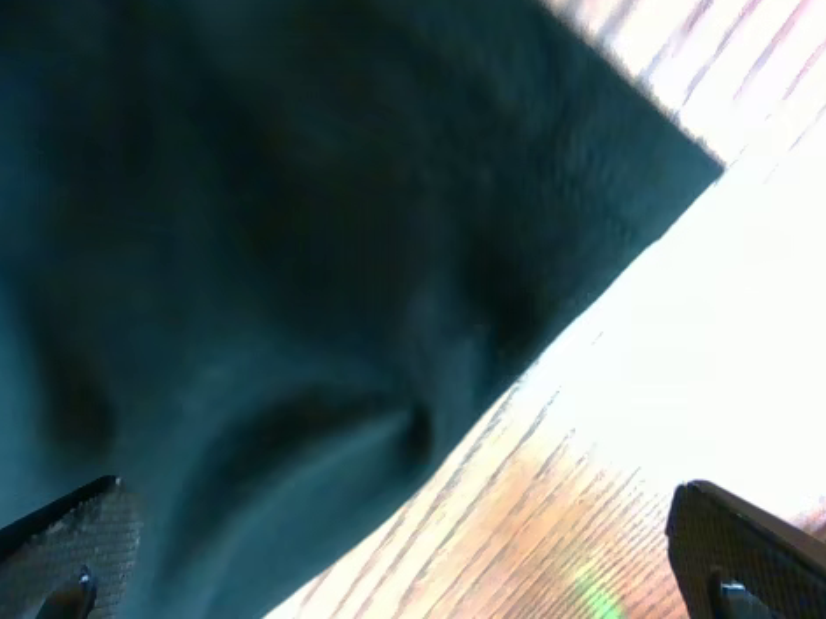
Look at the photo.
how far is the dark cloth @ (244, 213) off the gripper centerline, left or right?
31 mm to the left to line up with the dark cloth @ (244, 213).
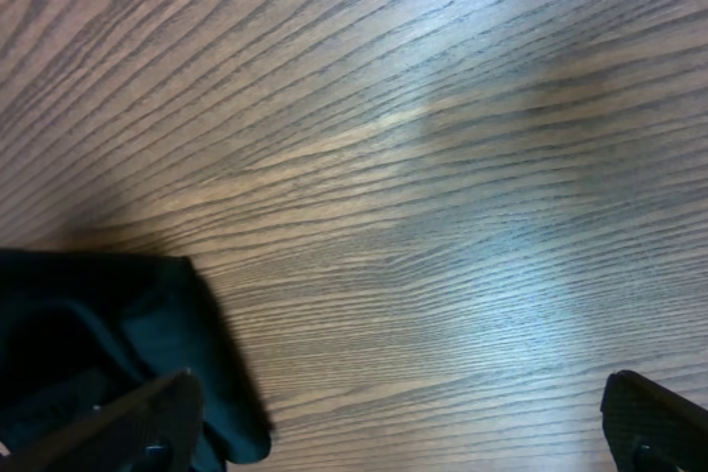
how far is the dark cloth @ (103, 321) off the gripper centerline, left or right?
177 mm to the left to line up with the dark cloth @ (103, 321).
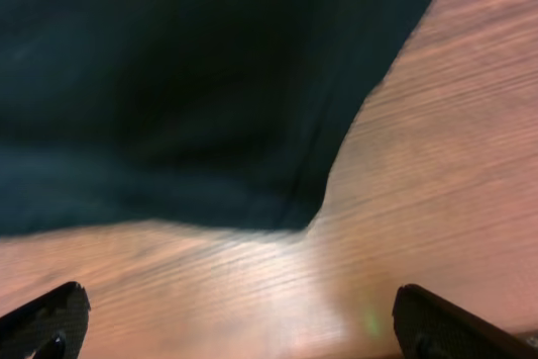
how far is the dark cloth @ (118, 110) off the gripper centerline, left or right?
67 mm to the left to line up with the dark cloth @ (118, 110).
